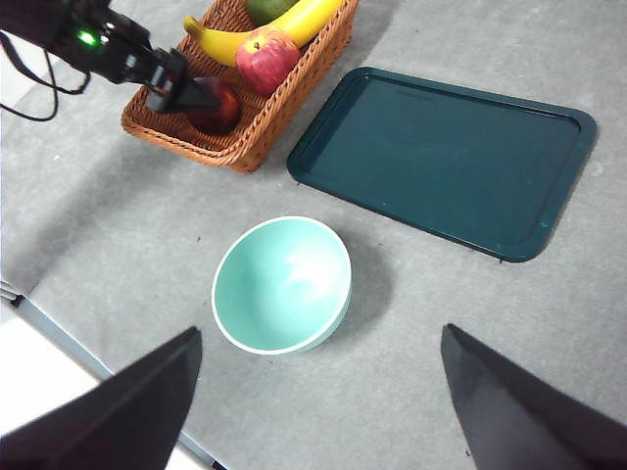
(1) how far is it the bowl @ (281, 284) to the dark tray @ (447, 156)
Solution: Somewhere around 0.202 m.
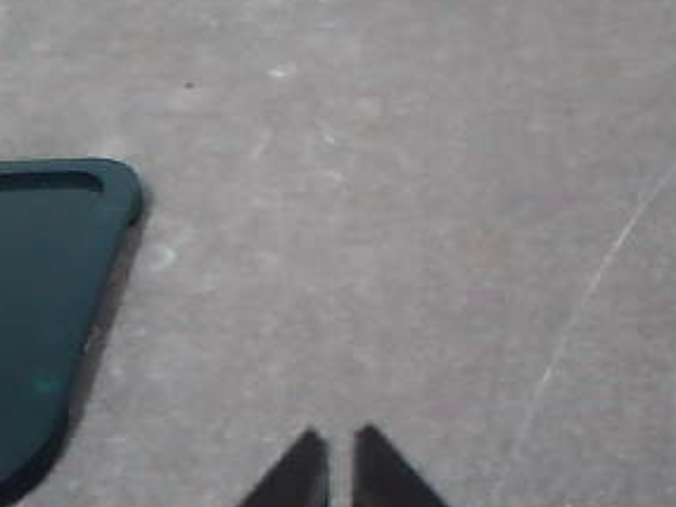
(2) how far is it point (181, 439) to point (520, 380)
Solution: Somewhere around 0.094 m.
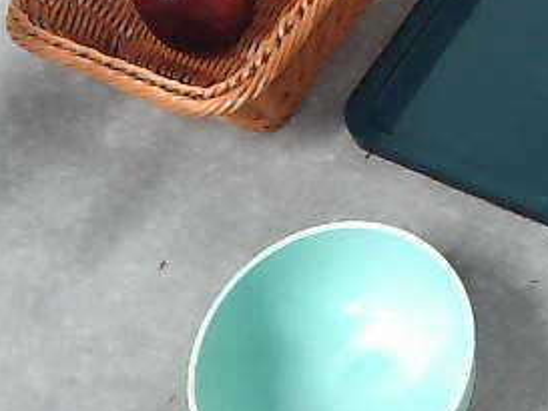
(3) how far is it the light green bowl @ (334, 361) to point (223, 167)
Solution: Somewhere around 0.143 m.
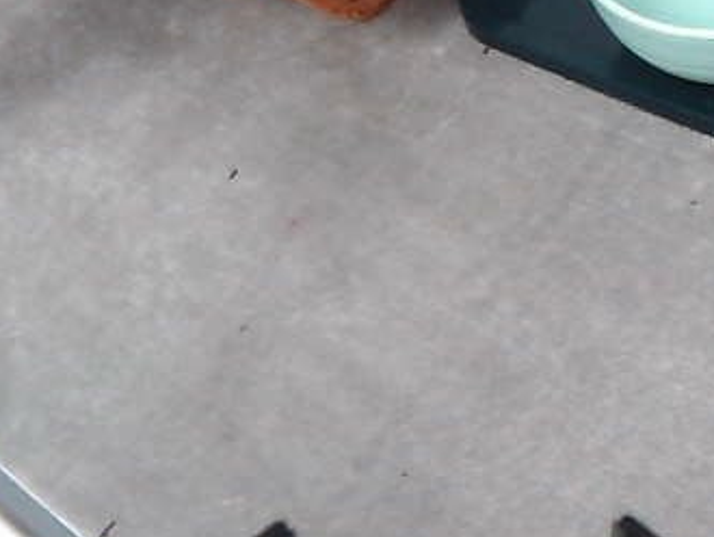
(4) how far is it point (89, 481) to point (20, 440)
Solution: Somewhere around 0.041 m.
